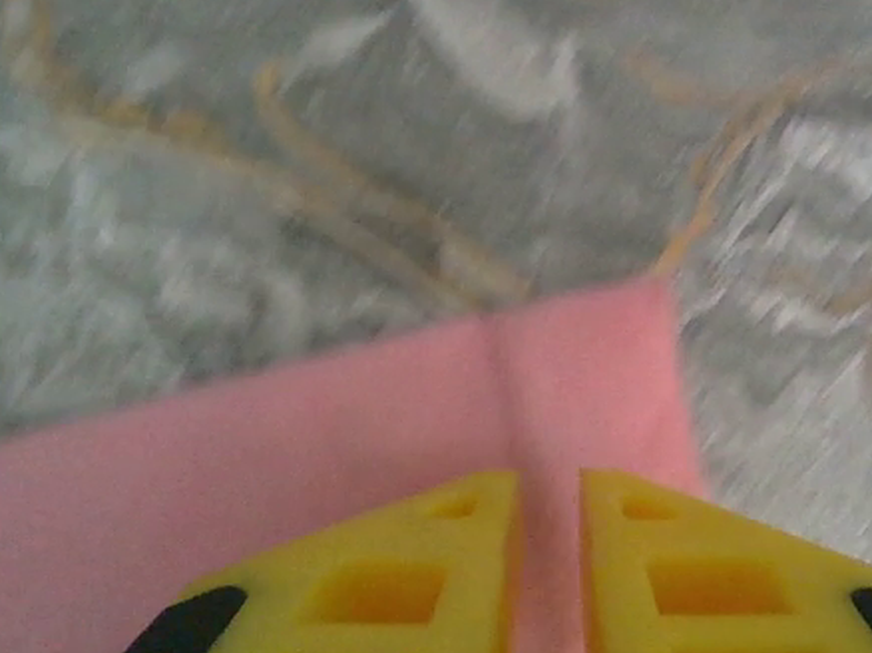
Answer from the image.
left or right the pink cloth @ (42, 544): Left.
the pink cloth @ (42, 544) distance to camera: 8.7 cm.
